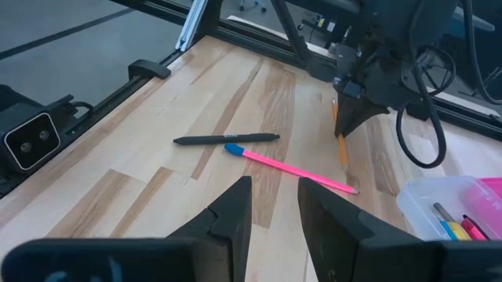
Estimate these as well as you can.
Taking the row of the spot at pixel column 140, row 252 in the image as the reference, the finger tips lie above it.
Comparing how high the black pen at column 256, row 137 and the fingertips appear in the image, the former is higher.
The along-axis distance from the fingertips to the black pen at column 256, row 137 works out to 9.2 inches.
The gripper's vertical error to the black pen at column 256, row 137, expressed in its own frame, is 2.4 inches down.
